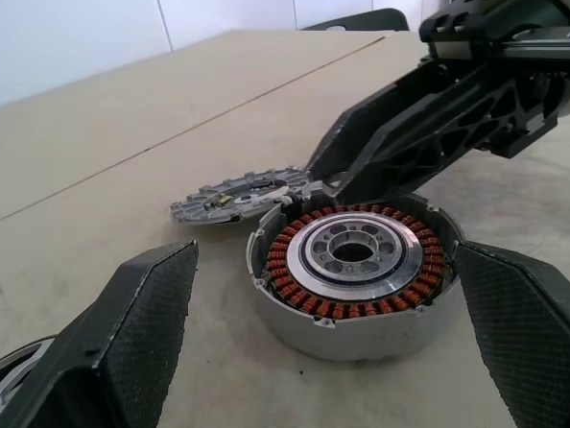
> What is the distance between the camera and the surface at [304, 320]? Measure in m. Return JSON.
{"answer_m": 0.132}
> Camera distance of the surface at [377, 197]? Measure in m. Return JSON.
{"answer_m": 0.144}
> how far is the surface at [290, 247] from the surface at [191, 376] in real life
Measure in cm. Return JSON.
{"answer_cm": 6.8}
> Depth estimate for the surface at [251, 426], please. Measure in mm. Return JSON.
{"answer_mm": 129}
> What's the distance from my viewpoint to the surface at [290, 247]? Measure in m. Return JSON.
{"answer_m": 0.173}
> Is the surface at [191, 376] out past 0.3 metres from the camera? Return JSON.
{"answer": false}
